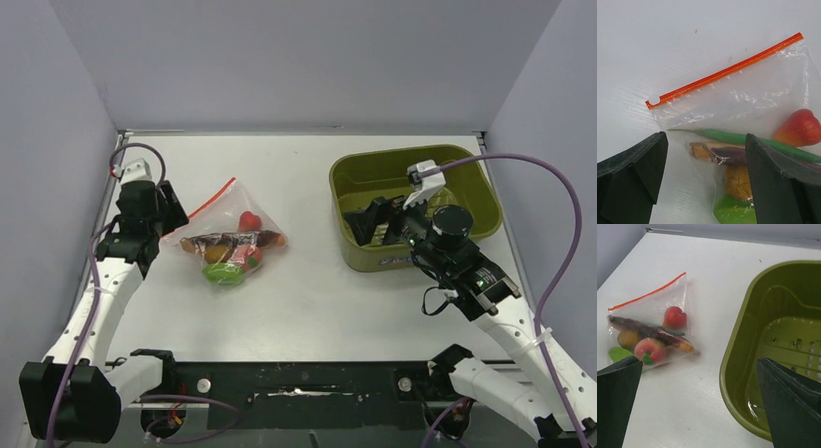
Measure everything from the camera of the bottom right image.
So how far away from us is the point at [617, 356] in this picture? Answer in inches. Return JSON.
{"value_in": 19.0}
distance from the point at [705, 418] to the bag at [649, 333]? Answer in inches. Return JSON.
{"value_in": 9.1}
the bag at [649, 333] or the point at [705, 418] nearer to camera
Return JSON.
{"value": "point at [705, 418]"}
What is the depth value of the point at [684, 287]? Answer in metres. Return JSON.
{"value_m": 0.613}
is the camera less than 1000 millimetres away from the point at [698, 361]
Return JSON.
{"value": true}
